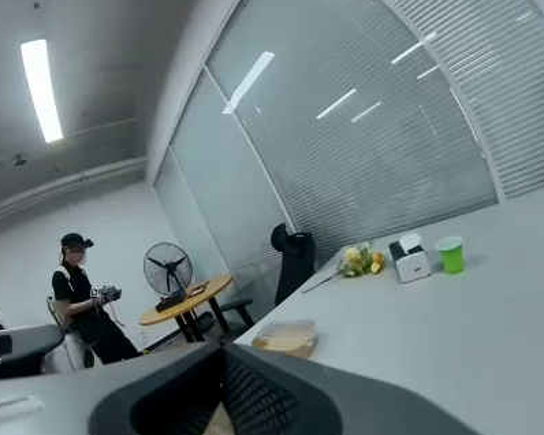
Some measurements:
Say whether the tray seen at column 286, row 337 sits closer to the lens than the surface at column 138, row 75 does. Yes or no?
Yes
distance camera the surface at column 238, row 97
4.3 ft
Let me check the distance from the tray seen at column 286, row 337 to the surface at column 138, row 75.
10.1 ft
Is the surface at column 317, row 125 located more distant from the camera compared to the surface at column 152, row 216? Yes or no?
No
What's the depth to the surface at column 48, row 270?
5.5 ft
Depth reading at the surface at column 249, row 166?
4.8 ft
